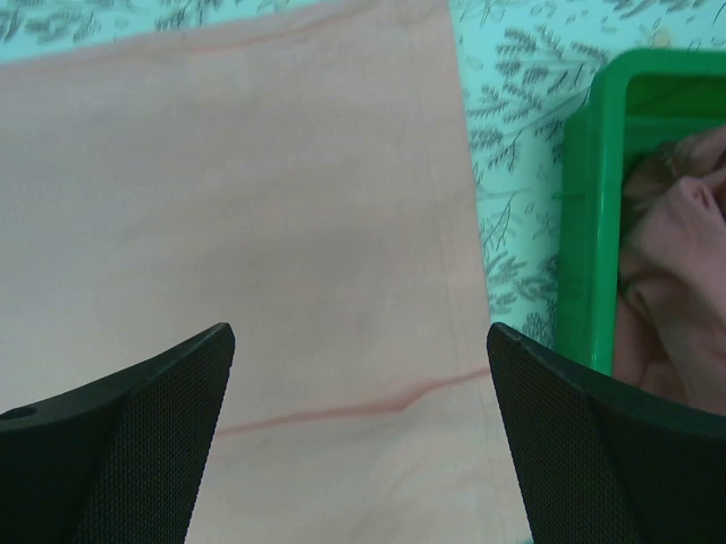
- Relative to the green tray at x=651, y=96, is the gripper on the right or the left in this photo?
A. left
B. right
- A. left
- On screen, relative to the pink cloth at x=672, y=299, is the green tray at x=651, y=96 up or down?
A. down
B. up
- B. up
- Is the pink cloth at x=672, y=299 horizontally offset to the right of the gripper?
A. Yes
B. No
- A. Yes
